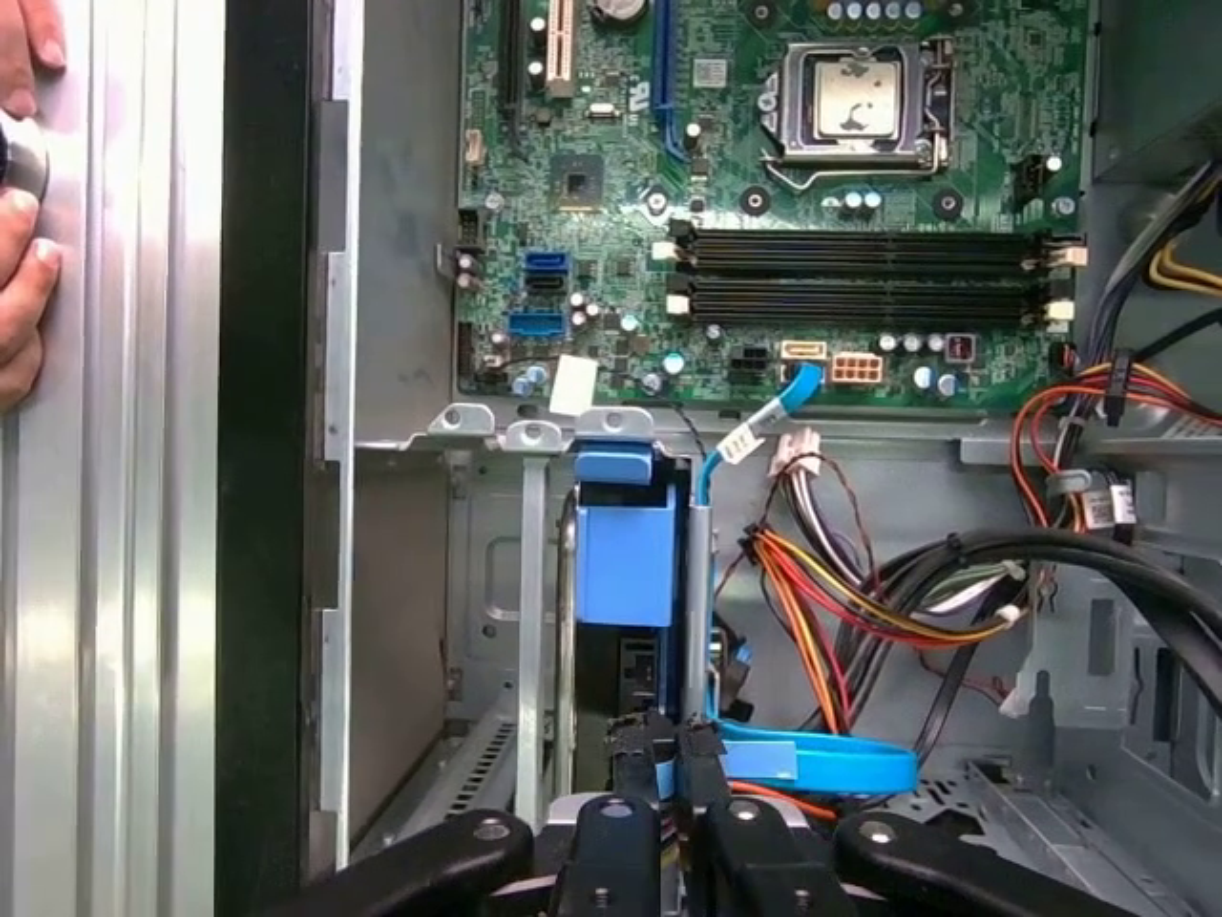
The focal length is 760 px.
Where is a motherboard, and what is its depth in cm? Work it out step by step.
Pixel: (718, 195)
Edges: (459, 205), (1077, 205)
Span in pixels = 1077 - 459 = 618 px
Physical span ≈ 24.8 cm
Depth = focal length * physical span / span in pixels = 760 * 24.8 / 618 = 30.5 cm
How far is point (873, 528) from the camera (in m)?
0.31
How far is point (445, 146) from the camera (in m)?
0.30
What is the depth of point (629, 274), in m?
0.31
